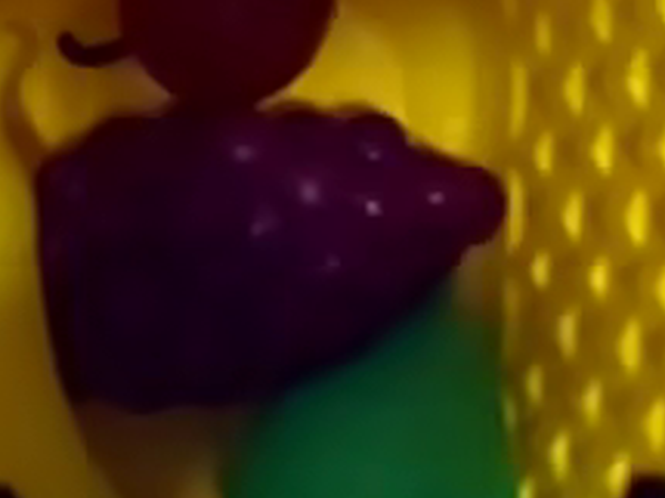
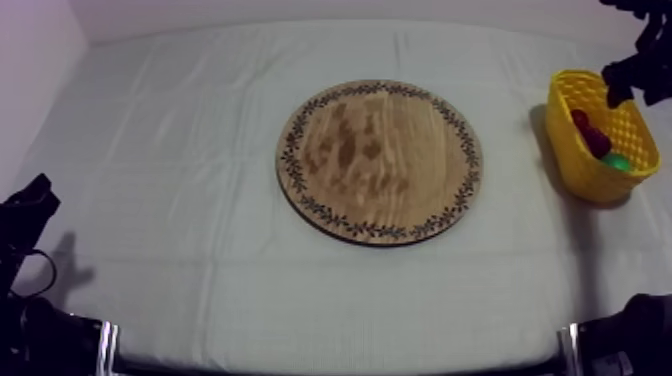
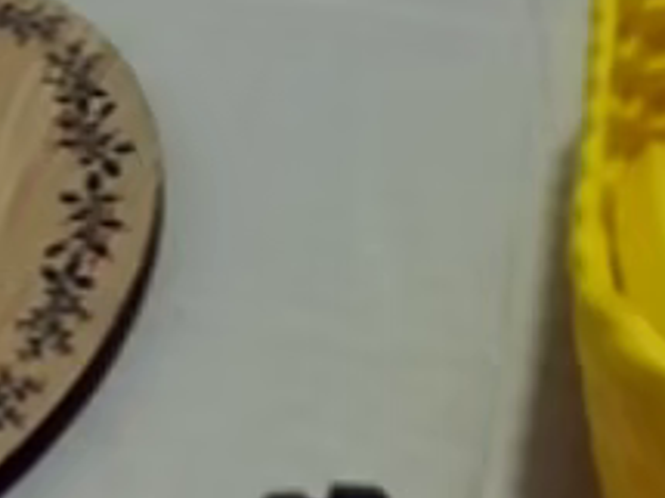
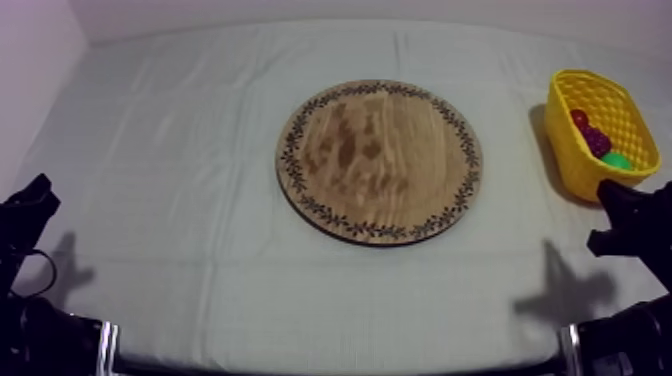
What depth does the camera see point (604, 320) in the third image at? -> 220 mm.
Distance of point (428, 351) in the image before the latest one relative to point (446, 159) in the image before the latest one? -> 83 mm.
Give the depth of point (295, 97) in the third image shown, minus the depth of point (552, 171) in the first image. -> 149 mm.
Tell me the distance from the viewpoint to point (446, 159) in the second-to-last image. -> 399 mm.
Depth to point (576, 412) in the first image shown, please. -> 264 mm.
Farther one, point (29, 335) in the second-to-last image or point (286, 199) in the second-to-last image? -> Point (286, 199) in the second-to-last image.
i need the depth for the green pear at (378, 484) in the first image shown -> 233 mm.
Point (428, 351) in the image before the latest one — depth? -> 341 mm.
